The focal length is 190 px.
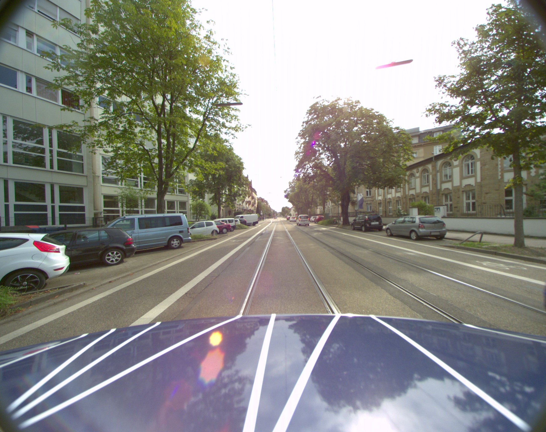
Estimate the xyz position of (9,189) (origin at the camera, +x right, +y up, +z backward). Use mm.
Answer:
(-17306, 1874, -12533)

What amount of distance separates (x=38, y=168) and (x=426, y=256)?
22.2 m

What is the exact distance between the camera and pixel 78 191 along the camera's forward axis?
585 inches

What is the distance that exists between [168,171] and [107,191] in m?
11.3

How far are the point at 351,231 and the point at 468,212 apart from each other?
12.0 metres

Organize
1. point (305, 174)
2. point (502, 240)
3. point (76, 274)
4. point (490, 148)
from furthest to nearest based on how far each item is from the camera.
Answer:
point (305, 174)
point (502, 240)
point (490, 148)
point (76, 274)

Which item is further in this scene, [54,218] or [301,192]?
[301,192]

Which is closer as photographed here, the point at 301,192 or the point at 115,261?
the point at 115,261

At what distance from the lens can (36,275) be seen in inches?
172

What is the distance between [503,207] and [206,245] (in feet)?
81.7

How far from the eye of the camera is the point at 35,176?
1198 cm

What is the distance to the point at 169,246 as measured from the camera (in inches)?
400

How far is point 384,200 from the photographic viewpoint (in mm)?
34169

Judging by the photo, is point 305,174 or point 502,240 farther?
point 305,174

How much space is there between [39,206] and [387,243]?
21498mm

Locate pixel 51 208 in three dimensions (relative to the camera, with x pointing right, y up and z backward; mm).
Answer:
(-14635, 666, -12594)

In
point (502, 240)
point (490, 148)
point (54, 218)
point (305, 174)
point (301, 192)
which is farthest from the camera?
point (301, 192)

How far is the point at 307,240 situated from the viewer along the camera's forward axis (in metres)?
13.0

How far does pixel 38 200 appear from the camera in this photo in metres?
13.6

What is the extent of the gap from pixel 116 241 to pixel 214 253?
381cm

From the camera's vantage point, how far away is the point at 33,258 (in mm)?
4400

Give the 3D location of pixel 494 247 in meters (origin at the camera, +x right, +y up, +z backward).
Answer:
(9.49, -1.29, -8.27)

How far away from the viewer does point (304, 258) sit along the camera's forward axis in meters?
7.48
